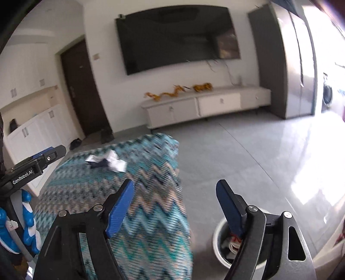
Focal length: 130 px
1. ok so the dark scrap located at (97,164) and the grey tiled floor located at (248,155), which one is further away from the camera in this shot
the grey tiled floor
2. Between pixel (105,212) and pixel (147,77), which is nearer the lens?
pixel (105,212)
3. Pixel (93,196) — depth? Round it.
around 33 cm
4. Find the distance between the white paper scraps located at (116,163) and the camera. Round it.
around 41 cm
5. Which is at less depth: pixel (117,140) or pixel (115,186)?
pixel (115,186)
6. What's the distance to pixel (72,188) from the camera position? Round it.
around 36 cm
